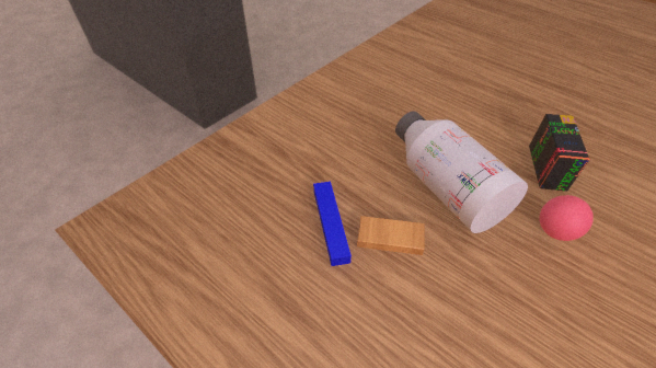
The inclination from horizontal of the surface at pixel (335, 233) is 0 degrees.
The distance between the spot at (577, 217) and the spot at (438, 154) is 12.3 cm.
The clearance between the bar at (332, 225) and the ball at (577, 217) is 17.1 cm.
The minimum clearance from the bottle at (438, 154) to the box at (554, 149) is 5.1 cm.
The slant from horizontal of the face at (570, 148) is 0 degrees.
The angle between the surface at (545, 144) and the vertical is 0 degrees.
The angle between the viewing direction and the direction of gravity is 44 degrees.
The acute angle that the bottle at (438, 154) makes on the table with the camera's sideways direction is 61 degrees.
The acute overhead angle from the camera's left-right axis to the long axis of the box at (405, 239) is 9 degrees.
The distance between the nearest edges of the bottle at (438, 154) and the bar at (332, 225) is 7.7 cm.
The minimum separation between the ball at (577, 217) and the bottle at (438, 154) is 1.9 cm.
